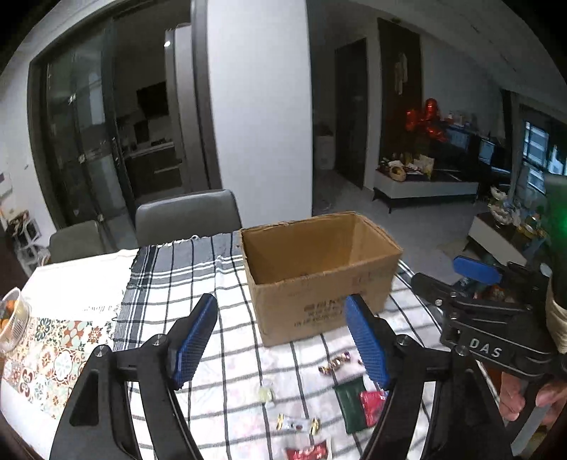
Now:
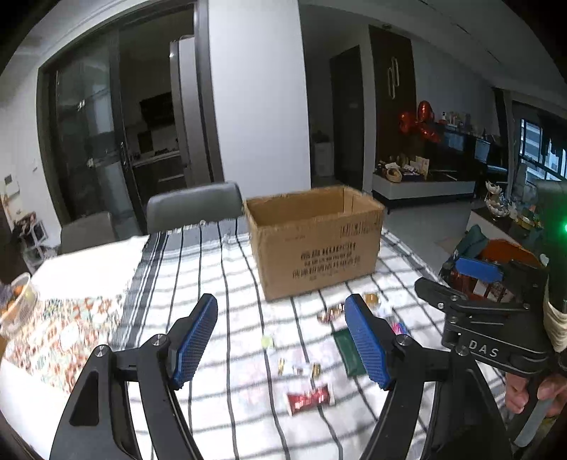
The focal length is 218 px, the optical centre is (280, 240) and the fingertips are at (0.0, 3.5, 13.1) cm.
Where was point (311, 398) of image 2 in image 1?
[309, 455]
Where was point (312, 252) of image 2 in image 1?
[317, 304]
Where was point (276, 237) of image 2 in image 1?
[277, 293]
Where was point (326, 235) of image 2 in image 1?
[334, 286]
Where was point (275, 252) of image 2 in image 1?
[276, 306]
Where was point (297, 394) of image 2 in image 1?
[296, 449]
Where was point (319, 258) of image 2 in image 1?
[325, 307]
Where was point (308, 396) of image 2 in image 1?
[306, 453]
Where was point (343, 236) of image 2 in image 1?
[353, 285]
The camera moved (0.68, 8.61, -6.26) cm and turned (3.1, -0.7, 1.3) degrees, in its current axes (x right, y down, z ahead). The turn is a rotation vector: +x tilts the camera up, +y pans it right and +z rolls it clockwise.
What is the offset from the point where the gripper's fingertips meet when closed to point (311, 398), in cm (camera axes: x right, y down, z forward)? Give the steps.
Match in image 1: (309, 455)
Lens distortion: too large to triangulate
Depth ≈ 22.2 cm
Right of the camera ≈ 3.9 cm
Down from the camera ≈ 20.1 cm
Offset = (right, down, depth) - fingertips = (3.9, 20.1, 22.2) - (0.0, 3.5, 13.1) = (3.9, 16.6, 9.1) cm
Between the fingers? no
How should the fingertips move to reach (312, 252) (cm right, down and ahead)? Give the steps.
Match in image 1: (317, 304)
Lens distortion: small
Without the rotation = (317, 304) rotated by (-3.1, 0.7, -1.3) degrees = (322, 316)
Disparity in y = 316 - 252 = 64 px
Pixels from centre = 316 - 240 = 76 px
Depth = (focal length * move down - pixels from centre * move ahead) / disparity = (218 * 8.61 - 76 * (-6.26)) / 64 = (1876.98 - (-475.76)) / 64 = 2352.74 / 64 = 36.8 cm
Right of the camera ≈ 5.3 cm
Down from the camera ≈ 1.9 cm
Offset = (right, down, depth) - fingertips = (5.3, 1.9, 36.8) - (0.0, 3.5, 13.1) = (5.3, -1.6, 23.7) cm
Between the fingers? no
